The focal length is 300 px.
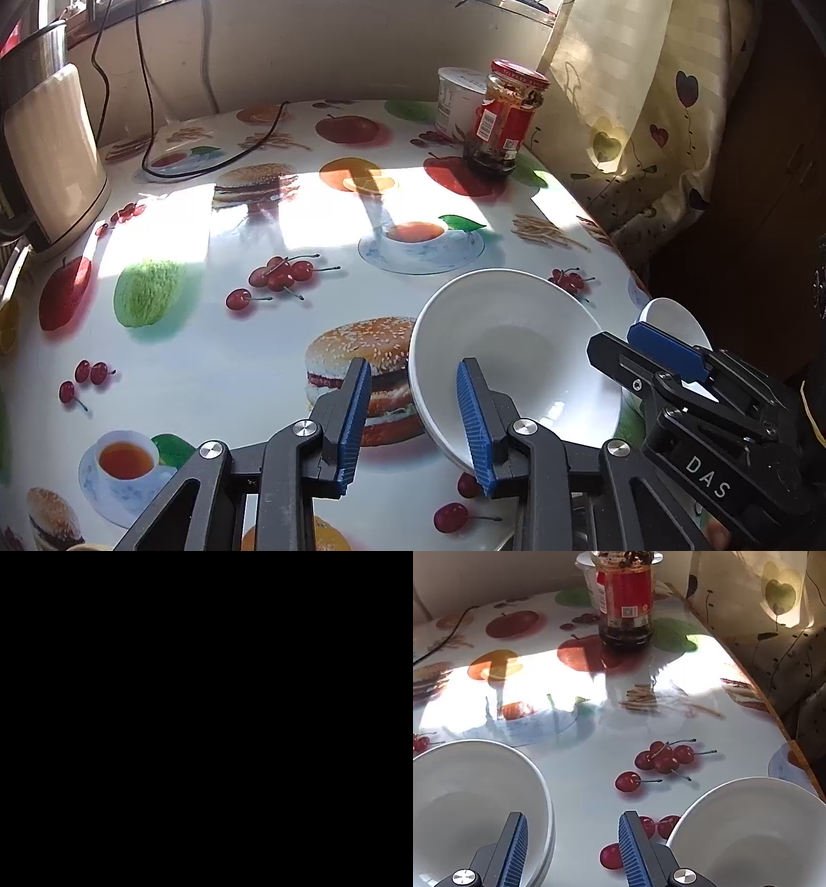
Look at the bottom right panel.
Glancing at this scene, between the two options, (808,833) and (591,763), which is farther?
(591,763)

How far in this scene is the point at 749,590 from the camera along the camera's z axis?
38.4 cm

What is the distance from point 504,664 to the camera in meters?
0.329

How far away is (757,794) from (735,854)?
36mm

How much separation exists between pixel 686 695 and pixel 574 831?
16.4 cm

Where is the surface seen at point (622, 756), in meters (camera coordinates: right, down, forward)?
(0.002, 0.029, 0.232)

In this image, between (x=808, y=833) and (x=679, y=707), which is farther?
(x=679, y=707)

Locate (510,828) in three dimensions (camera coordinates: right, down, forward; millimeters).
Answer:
(-39, 39, 96)

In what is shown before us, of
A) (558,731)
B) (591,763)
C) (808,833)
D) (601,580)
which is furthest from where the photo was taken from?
(601,580)

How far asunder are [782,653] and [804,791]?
1.063 ft

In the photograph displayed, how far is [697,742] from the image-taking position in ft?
0.791

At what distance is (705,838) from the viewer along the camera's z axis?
139 mm

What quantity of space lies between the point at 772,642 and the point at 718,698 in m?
0.216

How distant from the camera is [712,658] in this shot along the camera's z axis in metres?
0.325

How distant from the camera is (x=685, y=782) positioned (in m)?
0.214

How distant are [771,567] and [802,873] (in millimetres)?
375

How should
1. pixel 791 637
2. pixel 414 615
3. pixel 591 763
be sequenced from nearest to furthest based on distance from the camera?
pixel 591 763 → pixel 791 637 → pixel 414 615

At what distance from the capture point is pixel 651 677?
0.301 metres

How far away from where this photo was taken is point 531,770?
141mm

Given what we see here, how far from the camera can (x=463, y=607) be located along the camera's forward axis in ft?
1.614

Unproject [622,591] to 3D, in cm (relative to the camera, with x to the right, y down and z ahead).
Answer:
(0.7, -13.0, 28.5)

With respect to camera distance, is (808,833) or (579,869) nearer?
(808,833)

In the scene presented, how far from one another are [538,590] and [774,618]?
40.2 cm
